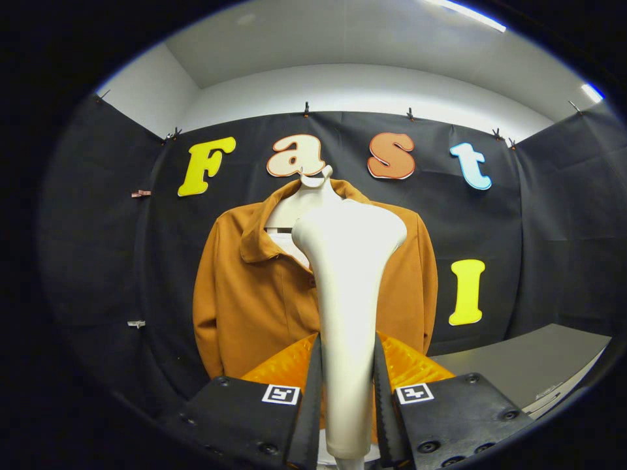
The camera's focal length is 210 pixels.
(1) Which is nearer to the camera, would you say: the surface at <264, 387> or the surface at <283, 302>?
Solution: The surface at <264, 387>
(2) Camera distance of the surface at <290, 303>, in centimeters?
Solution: 32.0 cm
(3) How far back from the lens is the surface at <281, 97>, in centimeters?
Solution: 94.5 cm
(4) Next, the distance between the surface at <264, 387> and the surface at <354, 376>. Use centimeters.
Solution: 5.9 cm
